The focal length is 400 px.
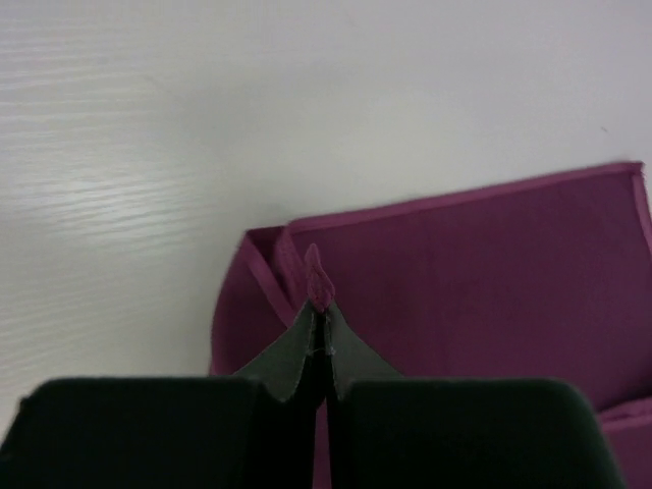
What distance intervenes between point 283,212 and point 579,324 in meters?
0.24

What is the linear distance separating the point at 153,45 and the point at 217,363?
0.17 metres

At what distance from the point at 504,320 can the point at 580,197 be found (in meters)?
0.12

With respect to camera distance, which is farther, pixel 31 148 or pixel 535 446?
pixel 31 148

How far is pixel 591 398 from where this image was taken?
292mm

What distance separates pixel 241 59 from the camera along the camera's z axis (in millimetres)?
219

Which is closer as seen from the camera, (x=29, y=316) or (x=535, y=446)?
(x=535, y=446)

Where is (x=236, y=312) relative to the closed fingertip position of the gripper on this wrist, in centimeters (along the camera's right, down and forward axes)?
(-4.2, 1.3, 5.3)

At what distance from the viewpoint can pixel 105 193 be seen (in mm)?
189

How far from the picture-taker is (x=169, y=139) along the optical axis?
201mm

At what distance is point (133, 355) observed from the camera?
0.613 feet

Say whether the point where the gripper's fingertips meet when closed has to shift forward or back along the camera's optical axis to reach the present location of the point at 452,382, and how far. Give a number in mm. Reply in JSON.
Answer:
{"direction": "back", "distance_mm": 115}

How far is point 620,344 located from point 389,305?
21.1 cm

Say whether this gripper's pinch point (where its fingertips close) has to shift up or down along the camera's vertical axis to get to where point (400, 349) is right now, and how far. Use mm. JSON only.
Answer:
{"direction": "down", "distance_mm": 42}

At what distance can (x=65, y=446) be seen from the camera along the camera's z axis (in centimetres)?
3.0

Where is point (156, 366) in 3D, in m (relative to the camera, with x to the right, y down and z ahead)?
(-0.080, 0.058, 0.190)

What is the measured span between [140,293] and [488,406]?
7.40 inches

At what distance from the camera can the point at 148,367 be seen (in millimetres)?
188

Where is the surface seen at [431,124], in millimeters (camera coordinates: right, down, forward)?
(71, -80, 262)

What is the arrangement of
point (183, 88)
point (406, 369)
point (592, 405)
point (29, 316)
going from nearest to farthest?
1. point (29, 316)
2. point (183, 88)
3. point (406, 369)
4. point (592, 405)

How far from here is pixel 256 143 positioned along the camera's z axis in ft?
0.71

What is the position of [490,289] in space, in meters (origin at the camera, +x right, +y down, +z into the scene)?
(0.112, 0.030, 0.266)

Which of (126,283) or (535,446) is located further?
(126,283)

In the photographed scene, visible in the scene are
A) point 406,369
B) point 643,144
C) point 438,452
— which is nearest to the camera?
point 438,452

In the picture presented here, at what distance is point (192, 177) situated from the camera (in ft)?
0.67

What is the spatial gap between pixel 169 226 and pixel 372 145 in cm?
12.7

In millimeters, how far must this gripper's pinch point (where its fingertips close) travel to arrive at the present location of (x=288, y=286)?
62
